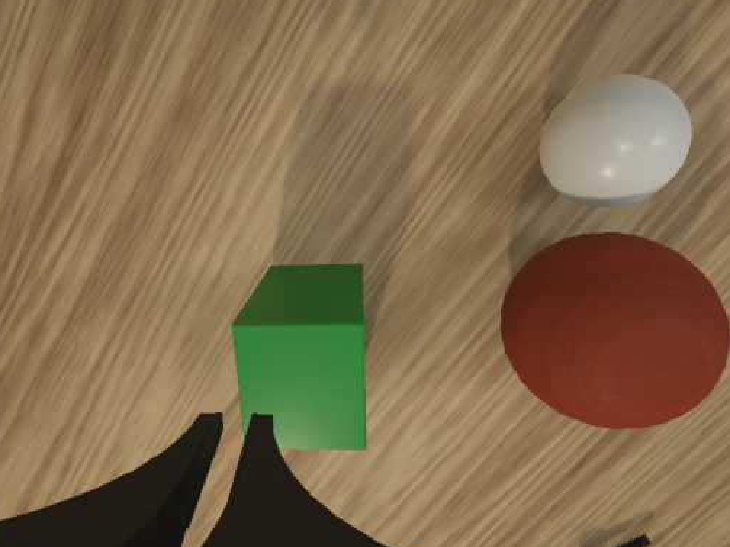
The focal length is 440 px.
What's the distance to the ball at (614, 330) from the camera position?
13.2 centimetres.
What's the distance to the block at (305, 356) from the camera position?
13.4 centimetres.
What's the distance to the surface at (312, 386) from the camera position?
13.7 centimetres.
